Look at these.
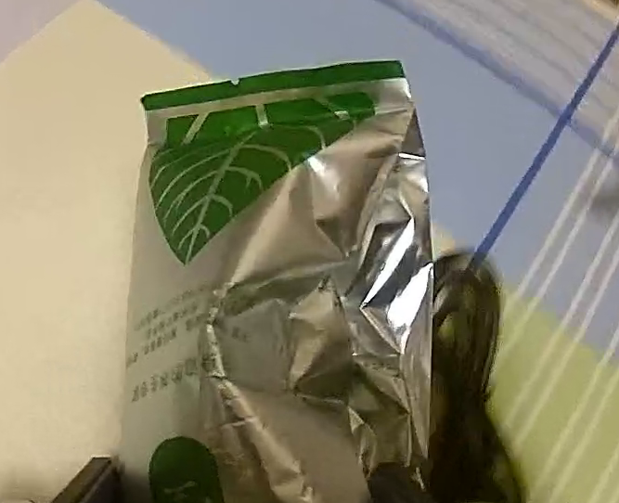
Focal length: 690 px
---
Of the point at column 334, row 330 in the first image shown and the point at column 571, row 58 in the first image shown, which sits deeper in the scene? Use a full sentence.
The point at column 571, row 58 in the first image shown is further away.

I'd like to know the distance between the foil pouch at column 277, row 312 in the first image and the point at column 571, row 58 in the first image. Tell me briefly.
Around 195 mm, point to point.

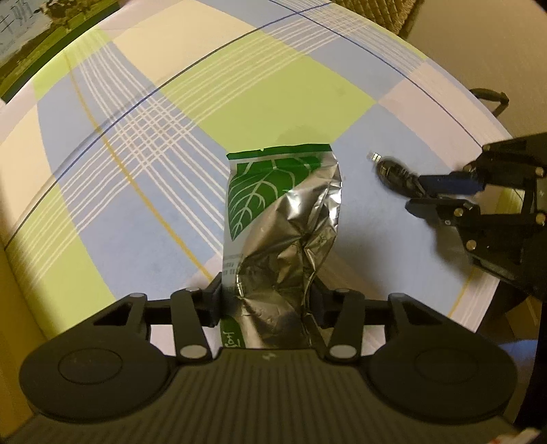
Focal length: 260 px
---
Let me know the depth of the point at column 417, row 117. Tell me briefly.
221 mm.

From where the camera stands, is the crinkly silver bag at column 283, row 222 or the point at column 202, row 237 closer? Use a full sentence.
It looks like the crinkly silver bag at column 283, row 222 is nearer.

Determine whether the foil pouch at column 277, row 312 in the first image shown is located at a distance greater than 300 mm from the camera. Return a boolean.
false

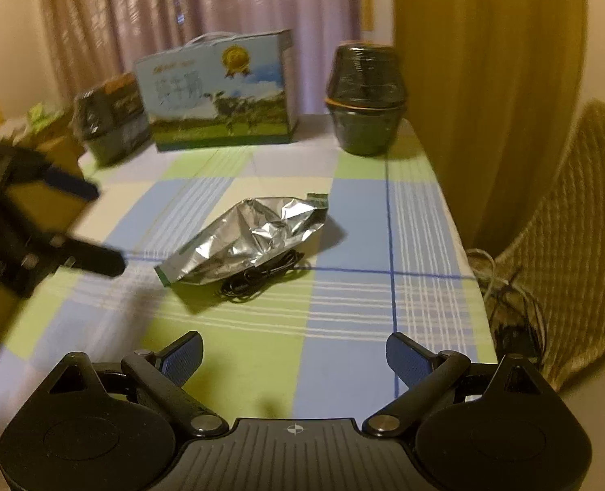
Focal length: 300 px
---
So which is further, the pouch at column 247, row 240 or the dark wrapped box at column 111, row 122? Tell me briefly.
The more distant is the dark wrapped box.

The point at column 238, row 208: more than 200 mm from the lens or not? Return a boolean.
true

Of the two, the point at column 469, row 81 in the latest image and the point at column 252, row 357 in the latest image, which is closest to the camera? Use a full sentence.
The point at column 252, row 357 in the latest image is closer.

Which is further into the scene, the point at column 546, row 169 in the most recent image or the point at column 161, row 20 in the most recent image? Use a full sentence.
The point at column 161, row 20 in the most recent image lies farther out.

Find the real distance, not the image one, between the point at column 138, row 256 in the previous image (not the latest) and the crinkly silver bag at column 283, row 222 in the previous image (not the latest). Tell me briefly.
~121 mm

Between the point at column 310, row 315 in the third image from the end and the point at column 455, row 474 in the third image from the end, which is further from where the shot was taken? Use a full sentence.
The point at column 455, row 474 in the third image from the end sits farther back.

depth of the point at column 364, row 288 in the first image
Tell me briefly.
It's roughly 131 mm from the lens.

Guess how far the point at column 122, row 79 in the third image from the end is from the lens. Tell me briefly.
224 mm from the camera.

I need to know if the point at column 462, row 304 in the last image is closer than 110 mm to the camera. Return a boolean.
false

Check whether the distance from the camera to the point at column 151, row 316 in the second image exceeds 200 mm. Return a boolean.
false

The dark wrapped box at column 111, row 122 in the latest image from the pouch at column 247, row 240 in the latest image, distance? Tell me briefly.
Straight line: 453 mm.

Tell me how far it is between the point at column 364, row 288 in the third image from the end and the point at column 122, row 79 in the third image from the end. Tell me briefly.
~135 mm

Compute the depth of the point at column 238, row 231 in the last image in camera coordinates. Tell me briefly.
Around 286 mm.

